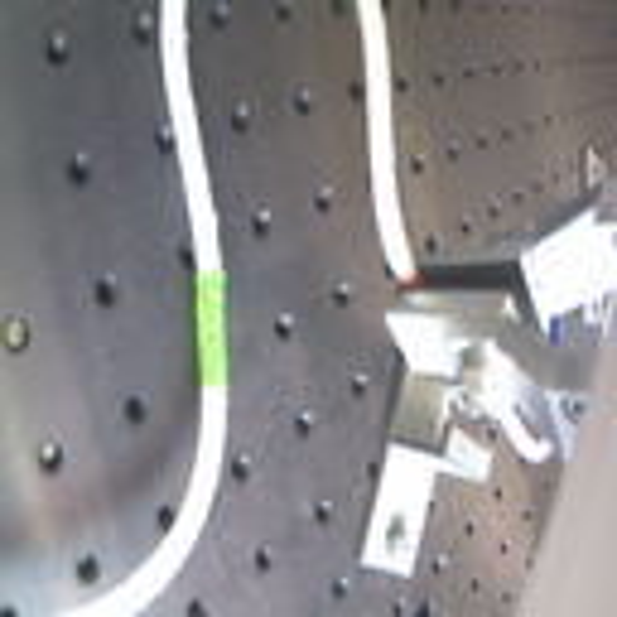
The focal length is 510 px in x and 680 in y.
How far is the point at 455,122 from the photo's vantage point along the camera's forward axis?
0.20 m

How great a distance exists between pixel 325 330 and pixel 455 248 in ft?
0.24

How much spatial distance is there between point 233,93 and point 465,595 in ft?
0.61

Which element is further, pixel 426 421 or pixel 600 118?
pixel 600 118

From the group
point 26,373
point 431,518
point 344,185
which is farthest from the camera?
point 431,518

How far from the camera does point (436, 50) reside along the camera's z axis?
19.9 cm

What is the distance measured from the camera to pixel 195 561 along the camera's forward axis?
0.14 meters

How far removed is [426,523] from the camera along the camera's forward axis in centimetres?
19.4

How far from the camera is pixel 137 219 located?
0.13 metres

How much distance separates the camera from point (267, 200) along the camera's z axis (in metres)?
0.15

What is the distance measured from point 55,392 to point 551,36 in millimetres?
298

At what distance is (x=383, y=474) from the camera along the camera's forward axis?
0.17 meters

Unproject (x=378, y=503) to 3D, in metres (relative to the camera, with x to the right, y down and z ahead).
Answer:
(0.026, 0.052, 0.173)

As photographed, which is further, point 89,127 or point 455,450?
point 455,450

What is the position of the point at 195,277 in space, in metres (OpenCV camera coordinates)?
(-0.030, -0.006, 0.136)

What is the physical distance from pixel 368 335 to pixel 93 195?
0.320ft

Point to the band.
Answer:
[209,330]

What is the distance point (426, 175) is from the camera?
19.3 centimetres
